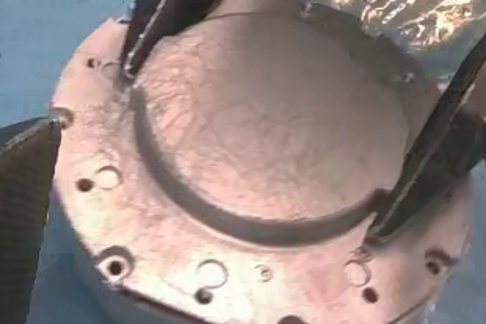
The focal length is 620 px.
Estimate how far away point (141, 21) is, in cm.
13.8
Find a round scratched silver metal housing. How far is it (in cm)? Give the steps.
Pixel: (218, 176)
Opposite edges: (74, 231), (403, 156)
Span in pixels = √((403 − 74)² + (231 − 156)²) = 337 px
True span ≈ 6.7 cm
Depth = focal length × true span ÷ span in pixels = 620 × 6.7 ÷ 337 = 12.3 cm
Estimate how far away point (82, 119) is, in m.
0.133
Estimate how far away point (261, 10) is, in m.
0.153
